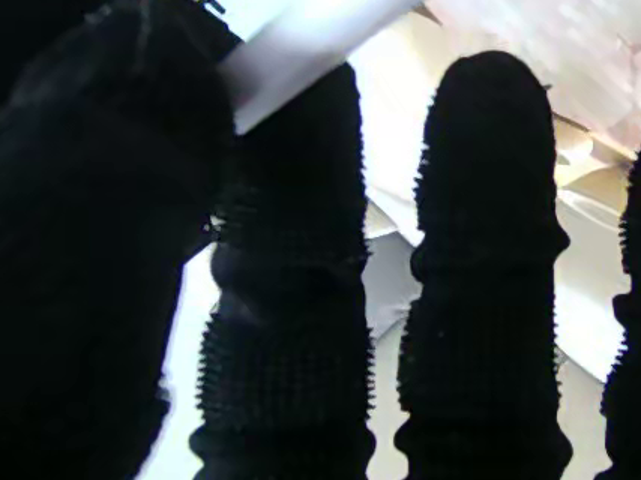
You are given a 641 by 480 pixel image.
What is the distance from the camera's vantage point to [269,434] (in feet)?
0.342

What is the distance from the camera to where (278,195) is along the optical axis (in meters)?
0.111

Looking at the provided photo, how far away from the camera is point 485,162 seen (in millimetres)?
114

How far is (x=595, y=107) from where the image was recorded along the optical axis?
0.632 metres

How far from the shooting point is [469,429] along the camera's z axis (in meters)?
0.114

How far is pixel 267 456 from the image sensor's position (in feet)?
0.338

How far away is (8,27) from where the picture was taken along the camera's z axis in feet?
0.650

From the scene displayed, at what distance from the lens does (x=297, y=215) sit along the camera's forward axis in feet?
0.364
